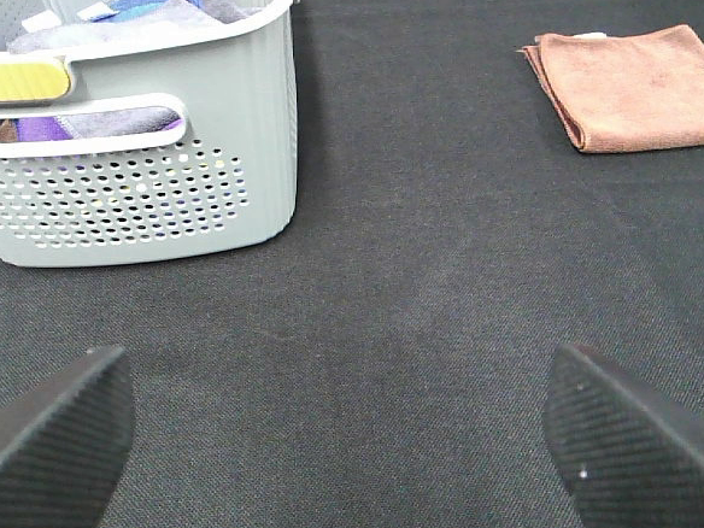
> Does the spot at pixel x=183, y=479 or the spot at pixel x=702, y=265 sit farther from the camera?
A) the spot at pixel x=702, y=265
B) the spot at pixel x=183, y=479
A)
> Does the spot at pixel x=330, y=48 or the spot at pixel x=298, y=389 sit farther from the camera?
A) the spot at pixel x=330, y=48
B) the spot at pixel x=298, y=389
A)
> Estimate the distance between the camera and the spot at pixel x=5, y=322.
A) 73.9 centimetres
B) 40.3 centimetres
B)
